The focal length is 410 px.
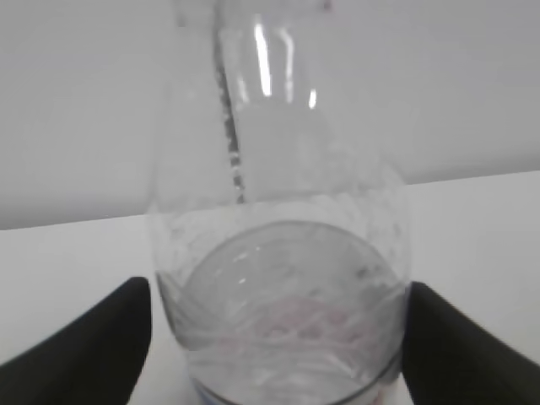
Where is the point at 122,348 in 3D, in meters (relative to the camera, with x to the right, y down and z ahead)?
(-0.035, 0.038, 0.098)

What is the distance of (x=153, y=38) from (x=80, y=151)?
4.83 inches

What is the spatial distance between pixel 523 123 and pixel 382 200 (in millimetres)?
147

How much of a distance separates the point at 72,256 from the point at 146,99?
0.463 ft

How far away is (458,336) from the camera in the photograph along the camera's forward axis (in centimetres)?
8.9

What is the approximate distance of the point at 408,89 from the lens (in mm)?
356

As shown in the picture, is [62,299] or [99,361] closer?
[99,361]

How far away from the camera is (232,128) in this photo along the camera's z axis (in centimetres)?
37.1

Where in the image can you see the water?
(282, 324)

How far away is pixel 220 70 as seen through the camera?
34.0 cm

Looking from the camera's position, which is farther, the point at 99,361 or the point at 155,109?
the point at 155,109

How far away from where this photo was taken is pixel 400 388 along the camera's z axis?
220 millimetres

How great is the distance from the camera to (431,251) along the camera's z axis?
1.013 feet

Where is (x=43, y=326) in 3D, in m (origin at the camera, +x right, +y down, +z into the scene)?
(-0.150, 0.091, 0.278)

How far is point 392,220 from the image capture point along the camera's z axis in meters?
0.356

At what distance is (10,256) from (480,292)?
35.9 cm

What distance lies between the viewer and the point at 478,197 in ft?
1.196

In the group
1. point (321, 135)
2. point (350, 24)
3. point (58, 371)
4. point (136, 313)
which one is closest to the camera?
point (58, 371)
